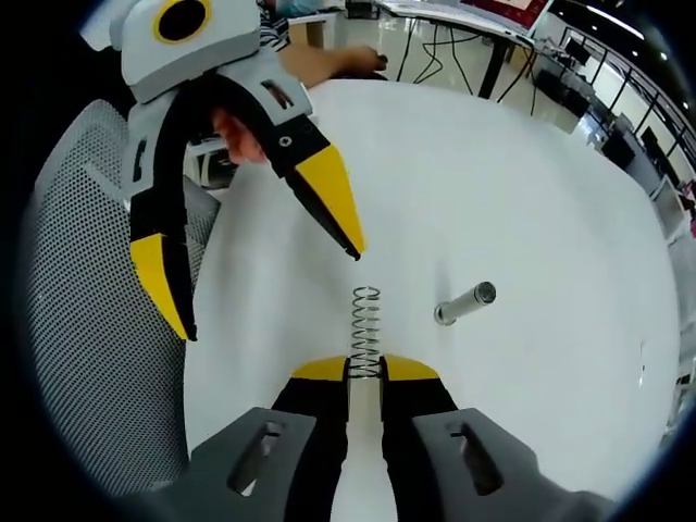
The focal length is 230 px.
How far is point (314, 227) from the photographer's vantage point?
18.0cm

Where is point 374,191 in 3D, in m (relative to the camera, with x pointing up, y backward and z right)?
(0.057, -0.195, 0.015)

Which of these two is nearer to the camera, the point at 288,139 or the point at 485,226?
the point at 288,139

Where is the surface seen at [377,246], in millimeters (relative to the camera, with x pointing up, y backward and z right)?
(8, -173, 16)

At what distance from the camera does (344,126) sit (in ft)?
0.777

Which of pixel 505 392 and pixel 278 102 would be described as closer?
pixel 278 102

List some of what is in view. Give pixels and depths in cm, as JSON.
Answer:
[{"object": "coil spring", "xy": [367, 327], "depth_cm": 14.8}]

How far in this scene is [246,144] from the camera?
0.123 metres

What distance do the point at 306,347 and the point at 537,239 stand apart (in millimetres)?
230

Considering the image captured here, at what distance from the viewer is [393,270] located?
165mm

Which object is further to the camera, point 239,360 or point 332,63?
point 332,63

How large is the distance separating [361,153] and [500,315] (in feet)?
0.641

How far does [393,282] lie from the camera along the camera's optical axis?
0.162 m

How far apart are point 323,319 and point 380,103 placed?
278mm

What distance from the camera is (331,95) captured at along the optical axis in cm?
27.3

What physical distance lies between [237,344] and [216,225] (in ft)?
0.361

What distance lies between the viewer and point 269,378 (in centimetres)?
13.3

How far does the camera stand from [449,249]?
0.172 metres
